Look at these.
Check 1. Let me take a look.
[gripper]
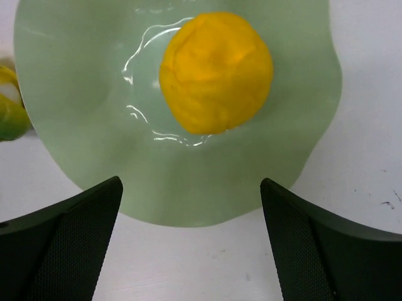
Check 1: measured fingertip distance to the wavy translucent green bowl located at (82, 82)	12.7cm.
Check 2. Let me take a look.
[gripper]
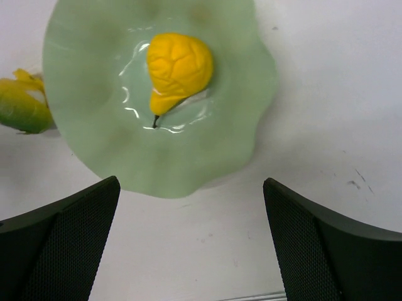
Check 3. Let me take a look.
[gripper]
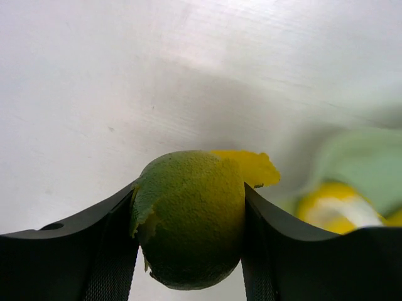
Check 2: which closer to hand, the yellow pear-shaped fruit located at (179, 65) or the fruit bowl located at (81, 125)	The yellow pear-shaped fruit.
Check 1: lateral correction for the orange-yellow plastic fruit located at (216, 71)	Right.
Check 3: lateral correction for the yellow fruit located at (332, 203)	Right.
